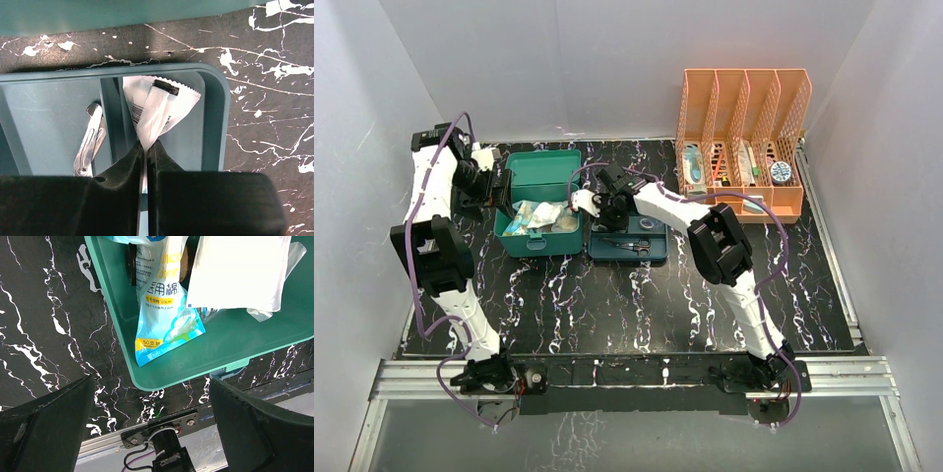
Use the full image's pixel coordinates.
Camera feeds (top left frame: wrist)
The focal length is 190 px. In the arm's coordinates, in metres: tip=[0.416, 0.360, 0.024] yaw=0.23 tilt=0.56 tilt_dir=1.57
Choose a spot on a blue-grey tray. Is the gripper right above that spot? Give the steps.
Blue-grey tray: pixel (216, 123)
Going straight down, the gripper lands at: (147, 141)
Offset right in the picture ≈ 0.048 m
Offset up in the picture ≈ 0.019 m
Picture right, in the arm's axes = (cos(yaw), sin(yaw)) = (cos(0.23), sin(0.23)) = (0.974, 0.228)
Picture up, in the arm's axes = (-sin(yaw), cos(yaw)) = (-0.228, 0.974)
Move = offset right * picture right + offset up * picture up = 0.048 * (0.974, 0.228) + 0.019 * (-0.228, 0.974) = (0.042, 0.029) m
New position = tip + move = (0.416, 0.360) + (0.042, 0.029) = (0.458, 0.389) m
Distance to move = sqrt(0.042^2 + 0.029^2) = 0.051 m
Lined up (within 0.02 m)? 0.051 >= 0.02, so no
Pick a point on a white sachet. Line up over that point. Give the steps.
White sachet: pixel (157, 105)
Going straight down, the gripper lands at: (147, 141)
Offset right in the picture ≈ 0.006 m
Offset up in the picture ≈ 0.033 m
Picture right, in the arm's axes = (cos(yaw), sin(yaw)) = (cos(0.23), sin(0.23)) = (0.974, 0.228)
Picture up, in the arm's axes = (-sin(yaw), cos(yaw)) = (-0.228, 0.974)
Move = offset right * picture right + offset up * picture up = 0.006 * (0.974, 0.228) + 0.033 * (-0.228, 0.974) = (-0.002, 0.034) m
New position = tip + move = (0.416, 0.360) + (-0.002, 0.034) = (0.414, 0.394) m
Distance to move = sqrt((-0.002)^2 + 0.034^2) = 0.034 m
Lined up before the move (within 0.02 m)? 0.034 >= 0.02, so no
